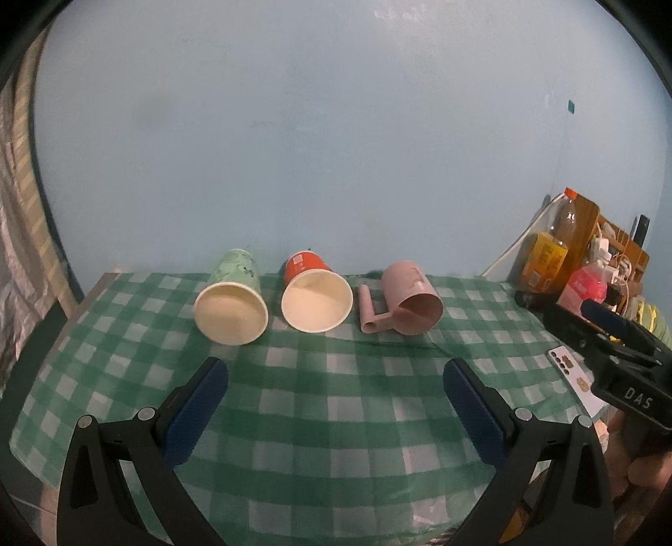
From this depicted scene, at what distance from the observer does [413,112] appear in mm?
309

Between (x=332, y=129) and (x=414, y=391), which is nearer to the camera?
(x=414, y=391)

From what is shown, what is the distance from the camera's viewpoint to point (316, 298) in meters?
0.37

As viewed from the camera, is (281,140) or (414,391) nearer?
(414,391)

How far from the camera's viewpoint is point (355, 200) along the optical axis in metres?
0.38

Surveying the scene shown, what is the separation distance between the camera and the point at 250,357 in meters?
0.28

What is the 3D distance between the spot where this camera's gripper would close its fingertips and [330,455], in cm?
14.2

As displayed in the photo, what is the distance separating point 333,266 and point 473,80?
41.1 cm

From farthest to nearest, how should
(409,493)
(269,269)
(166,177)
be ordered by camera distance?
(269,269)
(166,177)
(409,493)

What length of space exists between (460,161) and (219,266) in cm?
40.5

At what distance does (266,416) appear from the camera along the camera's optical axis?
0.735 feet

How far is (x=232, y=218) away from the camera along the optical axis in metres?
0.37

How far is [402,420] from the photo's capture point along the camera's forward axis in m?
0.24

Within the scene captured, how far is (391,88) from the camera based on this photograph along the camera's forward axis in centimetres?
28.5

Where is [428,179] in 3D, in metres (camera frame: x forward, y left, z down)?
(0.374, -0.153, -0.166)

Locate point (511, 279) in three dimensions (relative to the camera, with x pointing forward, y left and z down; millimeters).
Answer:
(523, -432, -9)

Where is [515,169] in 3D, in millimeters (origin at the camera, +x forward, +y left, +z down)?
(370, -347, -217)

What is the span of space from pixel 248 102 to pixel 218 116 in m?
0.05

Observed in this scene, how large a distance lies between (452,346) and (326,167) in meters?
0.32

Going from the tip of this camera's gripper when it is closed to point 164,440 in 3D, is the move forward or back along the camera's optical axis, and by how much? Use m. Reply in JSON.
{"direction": "back", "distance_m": 0.078}

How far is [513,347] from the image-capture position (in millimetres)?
340

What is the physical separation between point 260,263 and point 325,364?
0.702ft

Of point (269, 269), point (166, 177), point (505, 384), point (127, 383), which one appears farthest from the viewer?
point (269, 269)

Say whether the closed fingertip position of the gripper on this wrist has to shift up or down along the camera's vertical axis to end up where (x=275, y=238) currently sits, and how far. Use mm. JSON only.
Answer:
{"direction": "up", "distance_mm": 105}

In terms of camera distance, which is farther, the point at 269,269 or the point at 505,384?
the point at 269,269

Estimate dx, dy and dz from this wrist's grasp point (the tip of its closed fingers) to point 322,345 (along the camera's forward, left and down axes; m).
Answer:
(0.184, 0.014, 0.043)

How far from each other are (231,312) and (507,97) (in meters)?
0.57
